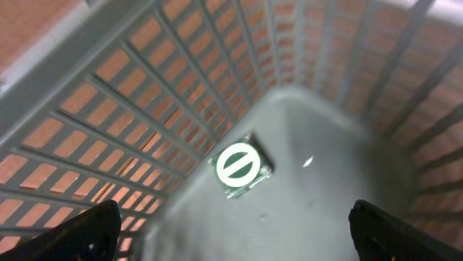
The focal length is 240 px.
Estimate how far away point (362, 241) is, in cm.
8.7
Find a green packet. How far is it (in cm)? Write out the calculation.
Position in the image: (241, 166)
Edges: (228, 146), (253, 187)
Size in pixels = √((253 − 228)² + (187 − 146)²) = 48 px
Actual size ≈ 6.4 cm
Distance from the camera = focal length × actual size / size in pixels = 240 × 6.4 / 48 = 32.0 cm
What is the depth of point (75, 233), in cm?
7.0
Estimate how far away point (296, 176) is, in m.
0.312
